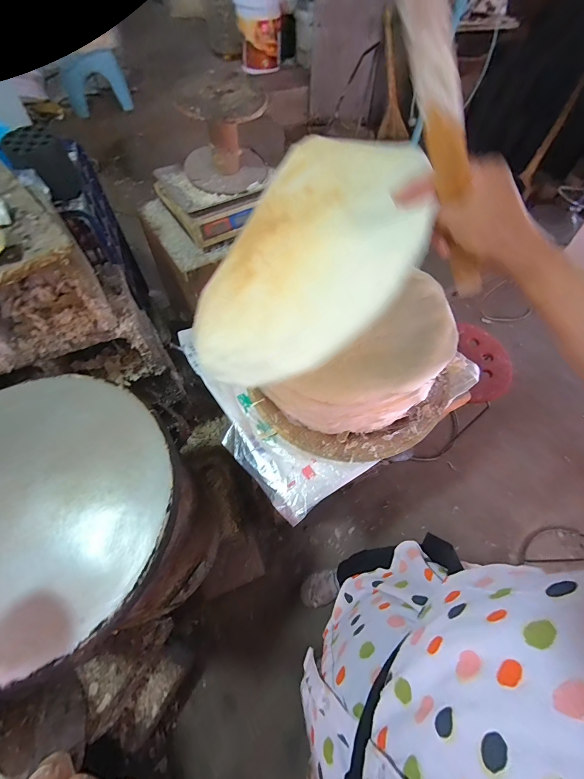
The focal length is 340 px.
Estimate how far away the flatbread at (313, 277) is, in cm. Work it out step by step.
Endpoints: (394, 142), (244, 387)
True span ≈ 35.6 cm
Span in the image = √((394 - 244)² + (387 - 142)²) = 287 px
Depth = focal length · true span / span in the image = 340 · 35.6 / 287 = 42.2 cm
